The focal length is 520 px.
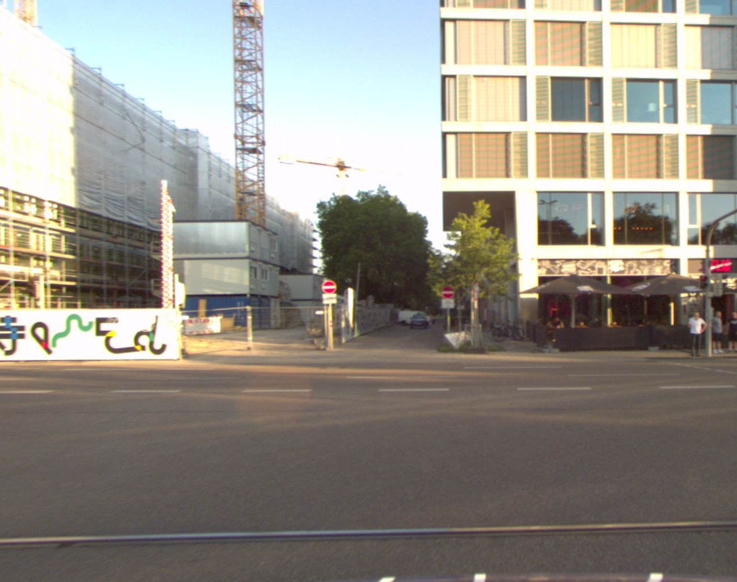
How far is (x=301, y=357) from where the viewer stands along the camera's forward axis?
76.6ft

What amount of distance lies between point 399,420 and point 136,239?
5191cm

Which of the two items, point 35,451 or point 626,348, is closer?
point 35,451

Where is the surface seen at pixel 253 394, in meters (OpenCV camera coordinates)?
(-2.38, 2.32, 12.27)

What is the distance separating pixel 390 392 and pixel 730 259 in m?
24.2

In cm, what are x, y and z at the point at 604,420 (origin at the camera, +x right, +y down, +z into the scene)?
(370, 201, 746)

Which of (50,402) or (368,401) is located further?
(50,402)

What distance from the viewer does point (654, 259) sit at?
86.0 ft

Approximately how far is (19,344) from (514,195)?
23199 millimetres

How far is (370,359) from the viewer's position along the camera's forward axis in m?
21.8

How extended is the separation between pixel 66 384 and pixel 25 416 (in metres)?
5.89

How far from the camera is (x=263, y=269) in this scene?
4537 centimetres

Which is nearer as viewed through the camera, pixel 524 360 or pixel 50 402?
pixel 50 402

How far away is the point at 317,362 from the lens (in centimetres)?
2122

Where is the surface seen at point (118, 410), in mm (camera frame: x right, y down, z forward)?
(-4466, 2271, 10924)

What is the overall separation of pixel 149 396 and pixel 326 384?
3872mm

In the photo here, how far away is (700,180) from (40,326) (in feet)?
104

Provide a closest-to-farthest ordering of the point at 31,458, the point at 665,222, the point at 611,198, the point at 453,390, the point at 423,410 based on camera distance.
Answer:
the point at 31,458 → the point at 423,410 → the point at 453,390 → the point at 611,198 → the point at 665,222

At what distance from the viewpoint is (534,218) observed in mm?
27069

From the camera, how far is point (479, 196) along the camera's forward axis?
94.3 feet

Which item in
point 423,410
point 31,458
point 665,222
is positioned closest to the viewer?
point 31,458

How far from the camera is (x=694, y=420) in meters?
7.02

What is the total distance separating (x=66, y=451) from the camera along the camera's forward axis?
7590mm
